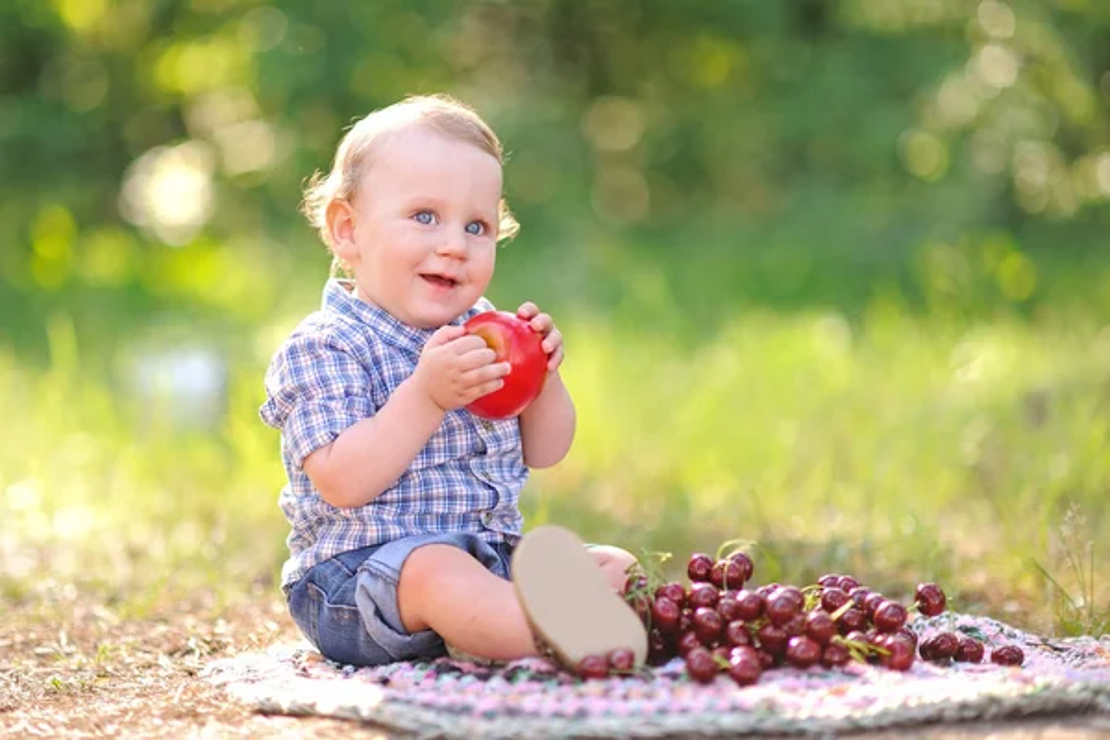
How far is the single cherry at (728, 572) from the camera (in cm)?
242.6
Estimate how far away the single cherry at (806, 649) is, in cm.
216.4
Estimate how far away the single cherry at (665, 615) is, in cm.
224.2
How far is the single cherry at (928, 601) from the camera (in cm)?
241.0
